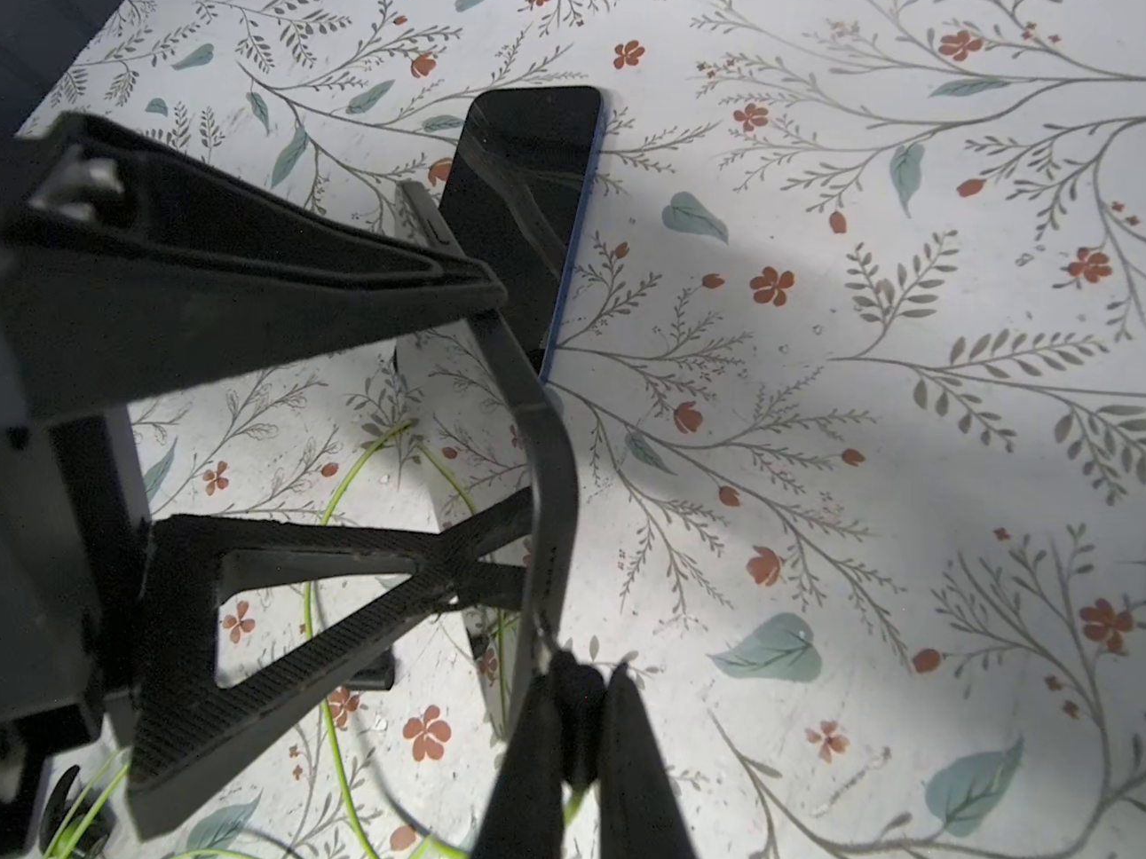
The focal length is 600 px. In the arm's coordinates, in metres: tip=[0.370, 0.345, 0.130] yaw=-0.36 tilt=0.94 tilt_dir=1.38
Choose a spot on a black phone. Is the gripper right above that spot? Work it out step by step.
Black phone: at (512, 200)
Where the gripper would land: (593, 715)
Gap right in the picture ≈ -0.060 m
Gap up in the picture ≈ 0.187 m
Picture right, in the arm's axes = (cos(yaw), sin(yaw)) = (cos(-0.36), sin(-0.36)) = (0.936, -0.352)
Picture up, in the arm's axes = (-sin(yaw), cos(yaw)) = (0.352, 0.936)
Move = gap right · picture right + gap up · picture up = -0.060 · (0.936, -0.352) + 0.187 · (0.352, 0.936) = (0.010, 0.196) m
Target = tip + move = (0.370, 0.345) + (0.010, 0.196) = (0.380, 0.541) m
Distance to move = √(0.010² + 0.196²) = 0.196 m
Lined up (within 0.02 m)? 0.196 ≥ 0.02, so no
